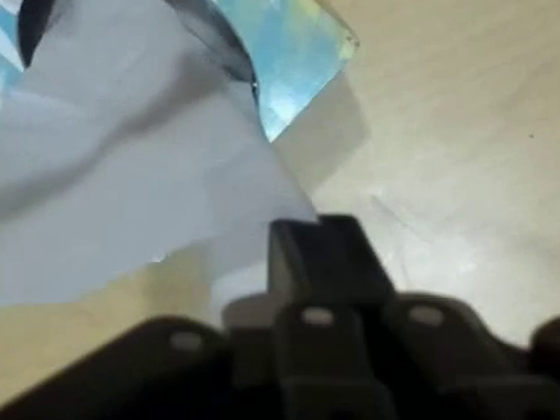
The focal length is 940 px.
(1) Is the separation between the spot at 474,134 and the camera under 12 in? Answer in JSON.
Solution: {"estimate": false}
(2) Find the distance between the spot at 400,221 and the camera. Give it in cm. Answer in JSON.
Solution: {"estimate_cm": 50.4}
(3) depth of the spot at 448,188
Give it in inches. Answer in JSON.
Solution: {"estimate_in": 19.7}
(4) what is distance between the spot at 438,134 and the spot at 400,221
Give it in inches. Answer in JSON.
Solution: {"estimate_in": 2.0}
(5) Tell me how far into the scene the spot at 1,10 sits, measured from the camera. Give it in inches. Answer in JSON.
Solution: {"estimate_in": 12.3}
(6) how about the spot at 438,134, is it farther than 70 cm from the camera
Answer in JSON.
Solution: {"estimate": false}
